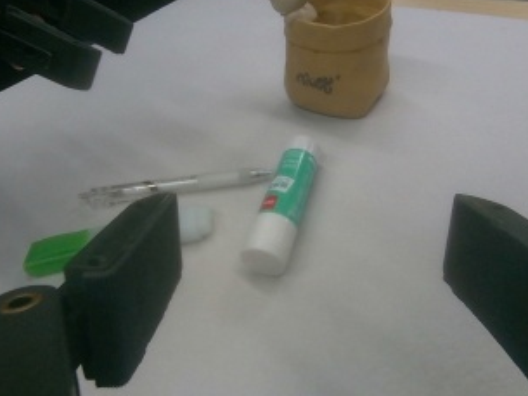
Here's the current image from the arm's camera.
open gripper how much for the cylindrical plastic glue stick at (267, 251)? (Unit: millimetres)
roughly 24 millimetres
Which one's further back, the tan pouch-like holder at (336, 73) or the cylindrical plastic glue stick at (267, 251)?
the tan pouch-like holder
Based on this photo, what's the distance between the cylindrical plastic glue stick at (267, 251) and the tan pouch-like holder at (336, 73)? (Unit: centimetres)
roughly 14.7 centimetres
